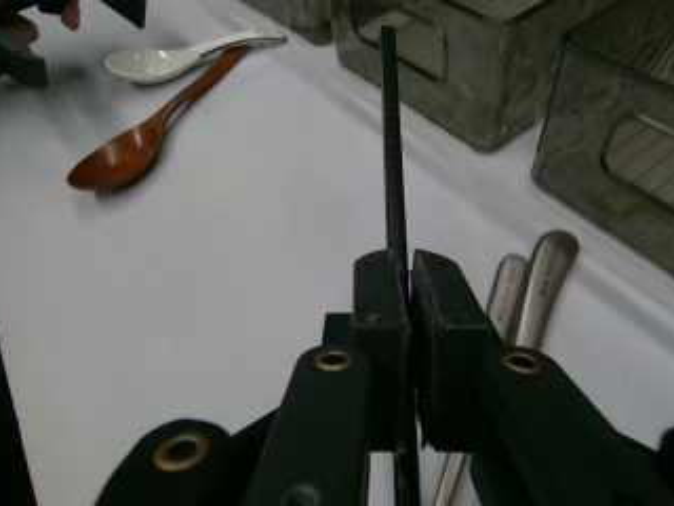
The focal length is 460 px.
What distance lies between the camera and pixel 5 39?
0.888ft

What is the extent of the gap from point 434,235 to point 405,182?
0.040 meters

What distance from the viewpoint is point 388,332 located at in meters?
0.073

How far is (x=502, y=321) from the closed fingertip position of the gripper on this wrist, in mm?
99

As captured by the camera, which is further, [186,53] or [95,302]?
[186,53]

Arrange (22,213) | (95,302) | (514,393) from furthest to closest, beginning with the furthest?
(22,213)
(95,302)
(514,393)

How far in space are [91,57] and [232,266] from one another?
29.1 cm

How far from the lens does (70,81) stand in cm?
38.7

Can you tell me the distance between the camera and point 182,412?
195mm

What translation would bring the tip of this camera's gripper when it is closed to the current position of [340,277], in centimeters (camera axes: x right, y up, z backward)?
(-1.2, -0.5, -10.9)

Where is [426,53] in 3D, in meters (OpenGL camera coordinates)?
(0.052, 0.115, -0.261)

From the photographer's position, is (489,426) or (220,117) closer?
(489,426)

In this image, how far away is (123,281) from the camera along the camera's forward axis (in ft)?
0.803

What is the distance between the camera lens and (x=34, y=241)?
27.6 centimetres

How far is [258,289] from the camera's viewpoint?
226mm

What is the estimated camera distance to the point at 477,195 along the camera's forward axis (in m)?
0.237

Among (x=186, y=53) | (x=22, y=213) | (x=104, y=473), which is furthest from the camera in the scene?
(x=186, y=53)

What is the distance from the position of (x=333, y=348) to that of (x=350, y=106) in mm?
255

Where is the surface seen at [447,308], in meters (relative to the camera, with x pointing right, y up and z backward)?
(0.019, -0.009, -0.076)

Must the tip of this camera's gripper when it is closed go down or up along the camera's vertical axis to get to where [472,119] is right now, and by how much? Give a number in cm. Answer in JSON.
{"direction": "up", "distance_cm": 7.9}

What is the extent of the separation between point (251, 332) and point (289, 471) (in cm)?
16.7

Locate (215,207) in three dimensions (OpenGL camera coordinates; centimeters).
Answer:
(-6.9, 2.6, -26.6)

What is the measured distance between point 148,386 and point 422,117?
0.212 metres

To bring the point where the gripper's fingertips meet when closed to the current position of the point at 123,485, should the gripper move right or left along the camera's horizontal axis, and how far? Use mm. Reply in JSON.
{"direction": "left", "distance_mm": 37}

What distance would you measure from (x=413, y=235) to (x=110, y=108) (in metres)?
0.261

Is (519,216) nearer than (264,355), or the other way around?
(264,355)

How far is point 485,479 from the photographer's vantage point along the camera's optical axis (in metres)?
0.069
